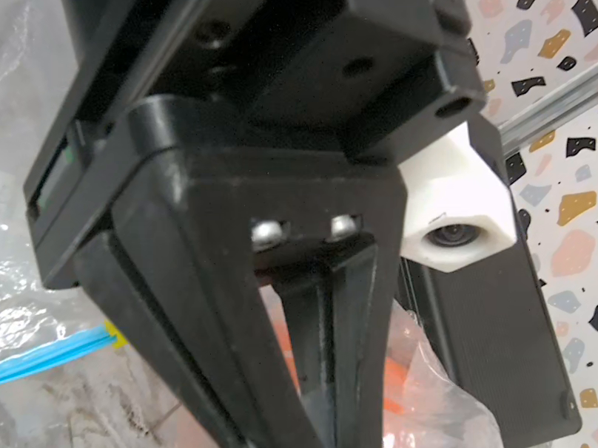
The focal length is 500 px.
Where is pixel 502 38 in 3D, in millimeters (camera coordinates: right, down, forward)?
(262, -217, 661)

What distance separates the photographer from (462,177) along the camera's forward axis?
5.32 inches

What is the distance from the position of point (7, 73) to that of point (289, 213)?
27.6cm

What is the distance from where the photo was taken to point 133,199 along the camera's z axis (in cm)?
9.4

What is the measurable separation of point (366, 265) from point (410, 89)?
0.04 metres

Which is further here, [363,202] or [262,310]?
[363,202]

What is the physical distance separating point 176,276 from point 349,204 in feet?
0.14

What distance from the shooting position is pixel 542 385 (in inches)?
17.40

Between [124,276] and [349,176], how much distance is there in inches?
2.09

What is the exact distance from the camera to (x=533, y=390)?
16.92 inches

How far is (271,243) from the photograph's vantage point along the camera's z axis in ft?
0.33

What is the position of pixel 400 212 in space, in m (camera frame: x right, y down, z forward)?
(0.026, -0.002, 0.126)

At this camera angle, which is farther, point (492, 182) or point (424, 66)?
point (492, 182)

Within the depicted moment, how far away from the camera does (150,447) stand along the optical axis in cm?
26.6

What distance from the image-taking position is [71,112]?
4.20 inches

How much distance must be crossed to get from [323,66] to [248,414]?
63 mm

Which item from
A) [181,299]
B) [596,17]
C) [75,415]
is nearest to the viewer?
[181,299]

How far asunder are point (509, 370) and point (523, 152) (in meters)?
0.43

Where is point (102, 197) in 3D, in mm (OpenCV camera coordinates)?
(-38, -4, 100)

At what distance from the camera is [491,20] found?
25.35 inches

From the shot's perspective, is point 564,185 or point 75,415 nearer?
point 75,415

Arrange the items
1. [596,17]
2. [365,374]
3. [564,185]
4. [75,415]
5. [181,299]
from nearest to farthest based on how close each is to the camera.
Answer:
[181,299]
[365,374]
[75,415]
[596,17]
[564,185]

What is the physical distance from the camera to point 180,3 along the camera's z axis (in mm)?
85
